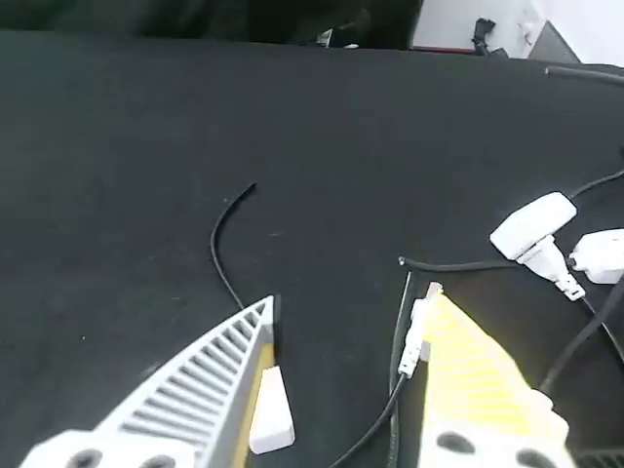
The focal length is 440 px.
Prompt: Tell me the distance from the camera to the surface at 444,88. Roughly is fine.
Response: The surface at 444,88 sits about 37 centimetres away.

Prompt: Give me the depth of the surface at 231,207. Roughly is fine.
Response: Close to 28 centimetres.

Prompt: Give me the range from the camera to the surface at 365,295. Roughly is fine.
Response: Estimated at 25 centimetres.

Prompt: How far is the surface at 159,193 to the surface at 444,88? Roughly is fine.
Response: Best guess: 25 centimetres.

Prompt: What's the depth of the surface at 356,363 in this frame? Roughly is fine.
Response: Roughly 23 centimetres from the viewpoint.

Prompt: Please determine how far apart the surface at 231,207 and the surface at 324,260 are. Roughly is fine.
Response: approx 7 centimetres

Prompt: Tell me how far into the scene the surface at 555,131 sits, measured from the camera. Roughly is fine.
Response: Approximately 35 centimetres.

